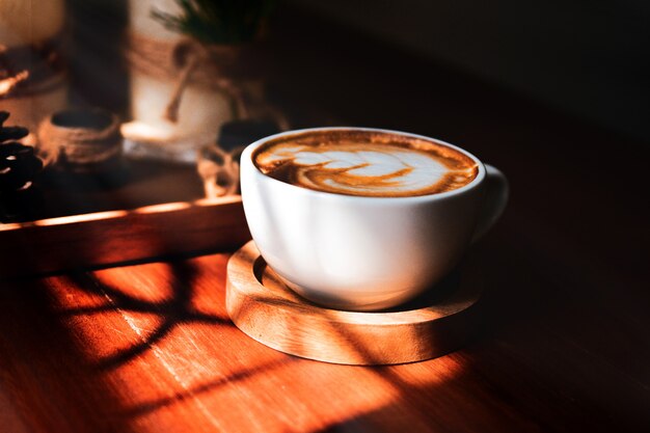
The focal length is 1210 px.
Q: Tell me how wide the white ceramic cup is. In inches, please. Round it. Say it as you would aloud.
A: four inches
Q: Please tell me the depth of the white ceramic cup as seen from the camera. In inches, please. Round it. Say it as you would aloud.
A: twenty inches
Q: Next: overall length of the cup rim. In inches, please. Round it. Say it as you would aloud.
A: four inches
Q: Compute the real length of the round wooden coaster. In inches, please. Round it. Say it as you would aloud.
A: four inches
